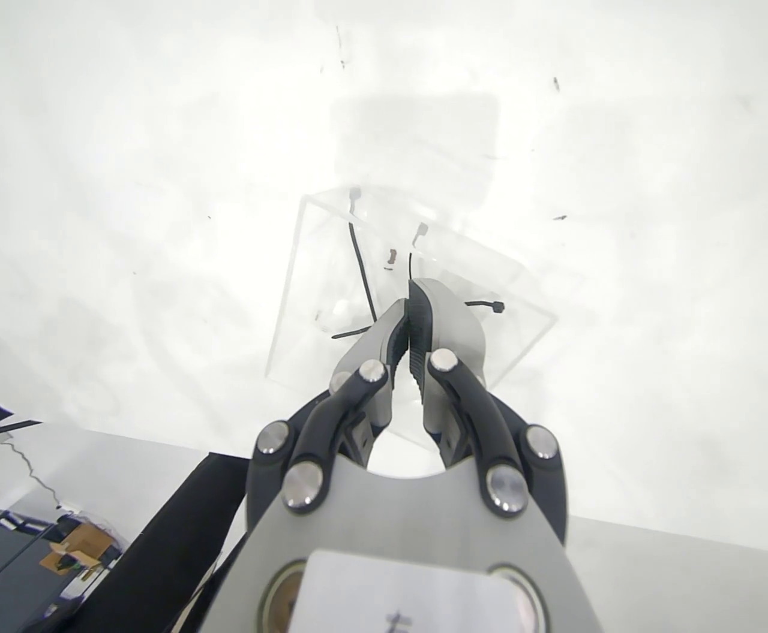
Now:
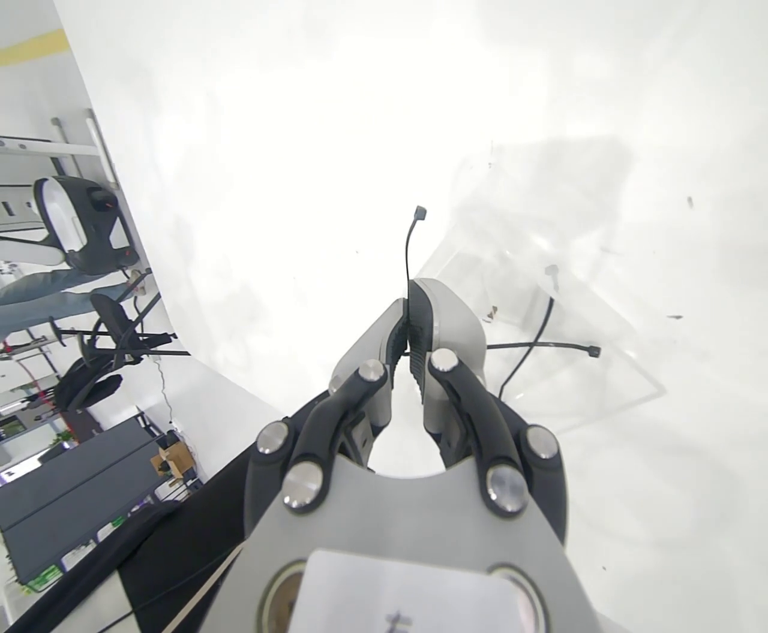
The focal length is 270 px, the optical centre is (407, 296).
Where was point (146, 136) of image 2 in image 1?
out of view
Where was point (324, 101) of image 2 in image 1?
out of view
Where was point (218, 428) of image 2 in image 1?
[130, 491]
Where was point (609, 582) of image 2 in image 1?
hidden
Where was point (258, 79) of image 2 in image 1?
out of view
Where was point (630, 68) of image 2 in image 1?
out of view
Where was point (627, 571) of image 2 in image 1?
hidden
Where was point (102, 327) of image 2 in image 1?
out of view
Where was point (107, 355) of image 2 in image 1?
out of view
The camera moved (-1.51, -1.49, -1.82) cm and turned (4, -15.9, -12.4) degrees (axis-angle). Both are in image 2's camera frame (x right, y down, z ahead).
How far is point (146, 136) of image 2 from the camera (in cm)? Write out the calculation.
Match in image 1: out of view, so can't triangulate
Depth ≈ 27.2 cm
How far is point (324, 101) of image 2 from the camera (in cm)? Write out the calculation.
Match in image 1: out of view, so can't triangulate
Depth ≈ 15.9 cm
